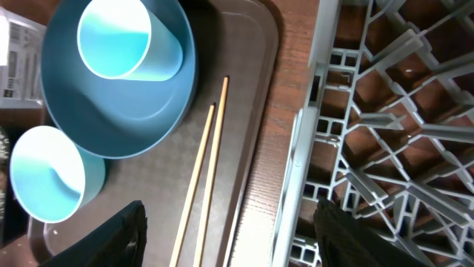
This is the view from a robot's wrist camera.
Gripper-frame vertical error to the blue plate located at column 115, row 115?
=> 3.8 cm down
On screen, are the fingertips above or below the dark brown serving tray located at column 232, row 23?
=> below
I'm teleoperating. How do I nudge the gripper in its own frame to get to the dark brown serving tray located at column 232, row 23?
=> 0.4 cm left / 7.1 cm up / 22.4 cm forward
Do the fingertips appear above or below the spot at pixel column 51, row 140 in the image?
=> below
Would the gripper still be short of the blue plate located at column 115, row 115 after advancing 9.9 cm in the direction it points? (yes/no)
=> yes
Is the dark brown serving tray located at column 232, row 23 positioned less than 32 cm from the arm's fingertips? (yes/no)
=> yes
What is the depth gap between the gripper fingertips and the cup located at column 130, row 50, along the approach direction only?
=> roughly 20.6 cm
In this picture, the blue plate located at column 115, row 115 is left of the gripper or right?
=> left
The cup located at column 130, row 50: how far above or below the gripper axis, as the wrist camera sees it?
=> 4.3 cm up
